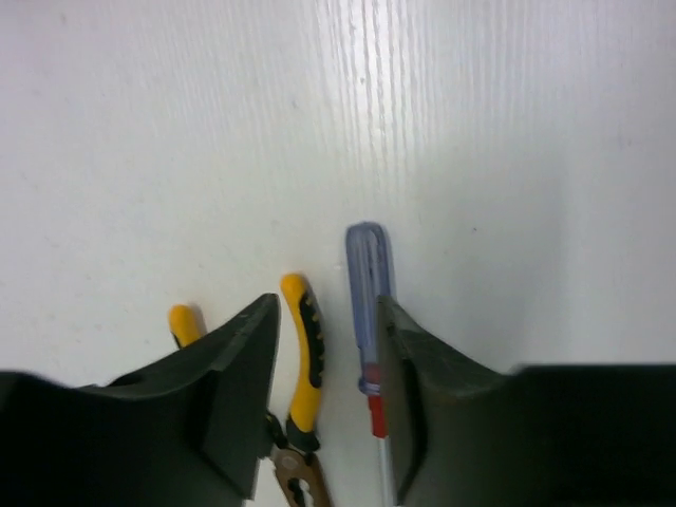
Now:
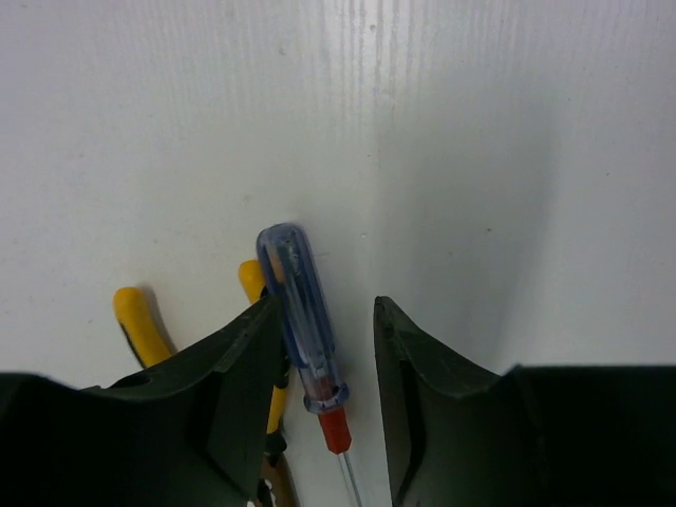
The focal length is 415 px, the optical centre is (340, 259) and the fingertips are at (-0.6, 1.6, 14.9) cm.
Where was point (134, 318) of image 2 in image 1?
[185, 330]
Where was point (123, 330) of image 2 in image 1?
[175, 340]
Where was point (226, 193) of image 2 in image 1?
[259, 221]
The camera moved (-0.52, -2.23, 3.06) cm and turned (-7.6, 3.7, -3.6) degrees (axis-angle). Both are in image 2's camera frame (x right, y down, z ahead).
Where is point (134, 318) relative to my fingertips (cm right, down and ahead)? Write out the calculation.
Match in image 1: (185, 330)
Lens distortion: small
Without the rotation = (185, 330) rotated by (7.6, -3.7, 3.6) degrees = (153, 265)
Disparity in y = 265 - 318 = -53 px
Pixels from centre = 265 - 259 = 6 px
Depth = (focal length · move down - pixels from centre · move ahead) / disparity = (415 · (-2.23) - 6 · 3.06) / (-53) = (-925.45 - 18.36) / (-53) = -943.81 / (-53) = 17.8 cm
Right of the camera = (x - centre x) · depth / focal length = (134 - 340) · 17.8 / 415 = -8.8 cm
Down from the camera = (y - centre y) · depth / focal length = (318 - 259) · 17.8 / 415 = 2.5 cm
From the fingertips = (right, down, depth) - fingertips = (-8.8, 2.5, 17.8) - (-0.6, 1.6, 14.9) = (-8.2, 0.9, 2.9) cm
Between the fingers? no
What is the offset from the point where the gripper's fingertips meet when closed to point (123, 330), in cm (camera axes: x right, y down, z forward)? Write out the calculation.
Match in image 1: (175, 340)
Lens distortion: small
Without the rotation = (175, 340) rotated by (7.6, -3.7, 3.6) degrees = (143, 274)
Disparity in y = 274 - 330 = -56 px
Pixels from centre = 274 - 259 = 15 px
Depth = (focal length · move down - pixels from centre · move ahead) / disparity = (415 · (-2.23) - 15 · 3.06) / (-56) = (-925.45 - 45.9) / (-56) = -971.35 / (-56) = 17.3 cm
Right of the camera ≈ -9.2 cm
Down from the camera ≈ 3.0 cm
From the fingertips = (right, down, depth) - fingertips = (-9.2, 3.0, 17.3) - (-0.6, 1.6, 14.9) = (-8.6, 1.4, 2.4) cm
Between the fingers? no
